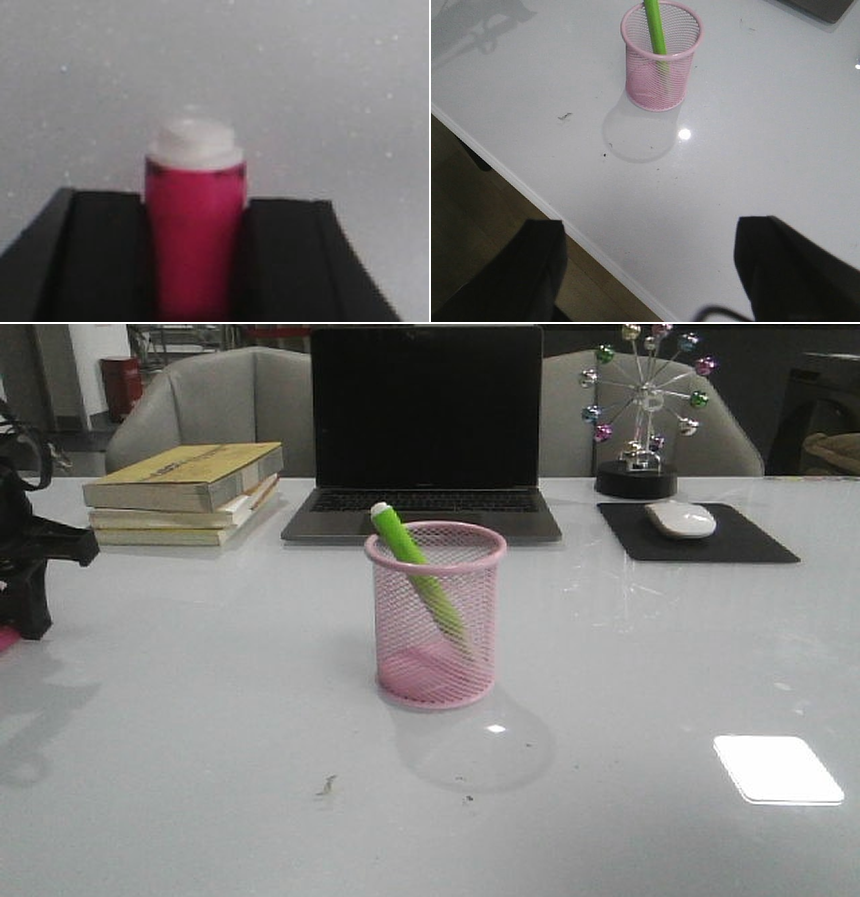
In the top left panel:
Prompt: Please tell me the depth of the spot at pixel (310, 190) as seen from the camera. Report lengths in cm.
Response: 13.4 centimeters

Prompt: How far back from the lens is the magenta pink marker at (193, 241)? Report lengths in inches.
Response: 4.3 inches

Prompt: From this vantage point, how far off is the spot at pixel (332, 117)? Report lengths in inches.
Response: 5.2 inches

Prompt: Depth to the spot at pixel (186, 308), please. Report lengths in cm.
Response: 11.2 centimeters

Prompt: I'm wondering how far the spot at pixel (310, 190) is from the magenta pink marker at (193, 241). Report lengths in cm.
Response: 3.2 centimeters

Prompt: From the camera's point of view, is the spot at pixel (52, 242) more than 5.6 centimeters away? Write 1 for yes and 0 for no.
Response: 1

